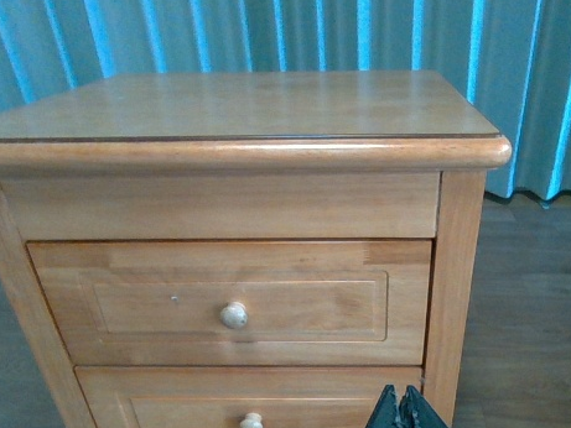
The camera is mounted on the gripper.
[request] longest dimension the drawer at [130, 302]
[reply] approximately 36.8 centimetres
